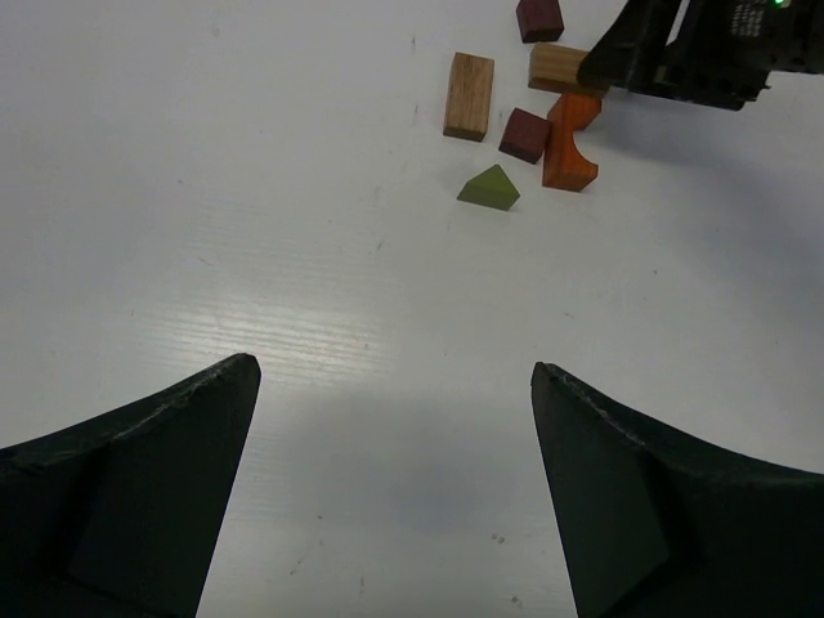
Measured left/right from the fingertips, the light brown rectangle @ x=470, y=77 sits 0.046 m to the right.
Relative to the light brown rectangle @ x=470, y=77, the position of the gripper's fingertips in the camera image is lower.
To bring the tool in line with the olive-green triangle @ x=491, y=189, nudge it right.
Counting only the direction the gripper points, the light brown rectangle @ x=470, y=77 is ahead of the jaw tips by 0.279 m.
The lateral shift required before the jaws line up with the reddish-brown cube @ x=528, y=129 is 0.087 m to the right.
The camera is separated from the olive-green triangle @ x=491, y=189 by 0.338 m.
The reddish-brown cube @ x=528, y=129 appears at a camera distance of 0.361 m.
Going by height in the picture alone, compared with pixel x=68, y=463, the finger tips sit higher.
